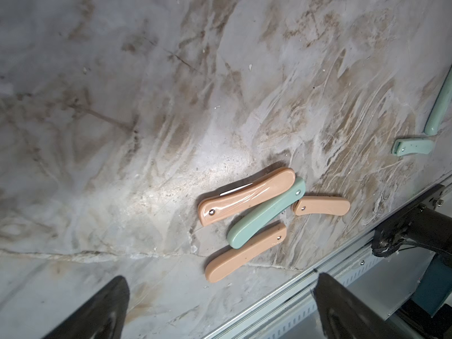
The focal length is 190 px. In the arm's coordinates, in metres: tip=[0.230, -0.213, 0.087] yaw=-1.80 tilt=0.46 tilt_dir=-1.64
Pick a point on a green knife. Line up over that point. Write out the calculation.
Green knife: at (256, 219)
Where the gripper would land: (182, 207)
Error right in the picture: about 0.068 m
Error up in the picture: about -0.025 m
Picture right, in the arm's axes = (cos(yaw), sin(yaw)) = (cos(-1.80), sin(-1.80)) = (-0.227, -0.974)
Picture up, in the arm's axes = (-sin(yaw), cos(yaw)) = (0.974, -0.227)
Move = error right * picture right + error up * picture up = 0.068 * (-0.227, -0.974) + (-0.025) * (0.974, -0.227) = (-0.040, -0.061) m
Target = tip + move = (0.230, -0.213) + (-0.040, -0.061) = (0.190, -0.274) m
Length of the move = sqrt((-0.040)^2 + (-0.061)^2) = 0.073 m
Lined up before moving (within 0.02 m)? 0.073 >= 0.02, so no
